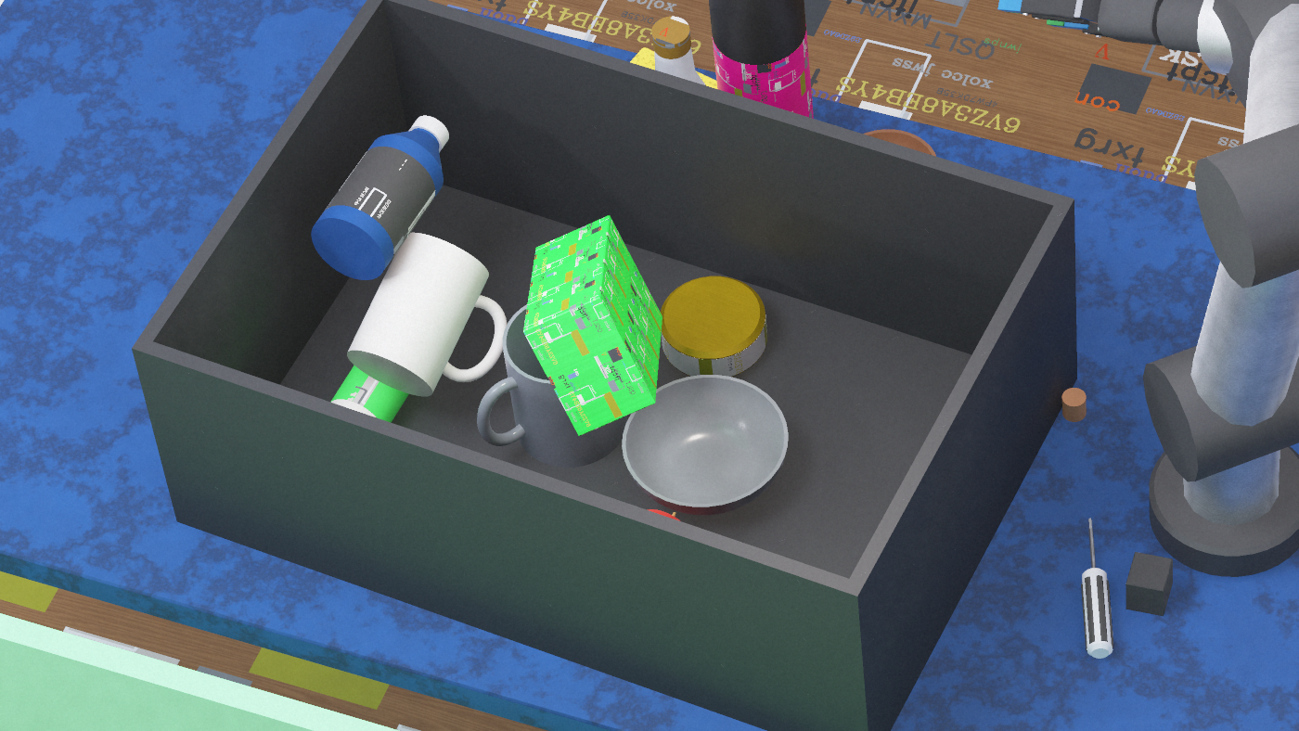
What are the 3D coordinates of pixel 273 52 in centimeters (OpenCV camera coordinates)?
(-32.0, -26.7, 413.8)

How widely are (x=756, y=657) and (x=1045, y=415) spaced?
1.159ft

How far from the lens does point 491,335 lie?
392.2 cm

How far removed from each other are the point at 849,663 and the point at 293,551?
1.621ft

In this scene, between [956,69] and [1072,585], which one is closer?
[1072,585]

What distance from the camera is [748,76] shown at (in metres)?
3.896

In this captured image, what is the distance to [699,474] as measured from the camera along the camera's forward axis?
3813mm

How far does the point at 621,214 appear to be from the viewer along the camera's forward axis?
12.935ft

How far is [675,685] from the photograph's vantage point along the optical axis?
367.6 centimetres

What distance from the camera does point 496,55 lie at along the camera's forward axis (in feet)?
12.643

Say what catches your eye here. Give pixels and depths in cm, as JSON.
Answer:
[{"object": "box", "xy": [594, 326], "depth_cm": 358.7}, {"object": "screwdriver", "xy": [1096, 607], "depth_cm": 368.8}]

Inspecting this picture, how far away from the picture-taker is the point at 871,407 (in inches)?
151.40

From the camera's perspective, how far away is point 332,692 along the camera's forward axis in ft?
15.460

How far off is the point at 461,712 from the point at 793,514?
0.970 meters

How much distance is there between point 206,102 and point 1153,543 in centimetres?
91.8

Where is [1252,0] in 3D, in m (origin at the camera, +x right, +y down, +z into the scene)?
(0.446, -0.270, 3.595)

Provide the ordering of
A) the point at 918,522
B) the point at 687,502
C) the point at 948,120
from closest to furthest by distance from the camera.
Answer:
the point at 918,522 < the point at 687,502 < the point at 948,120

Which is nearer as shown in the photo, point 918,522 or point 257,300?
point 918,522
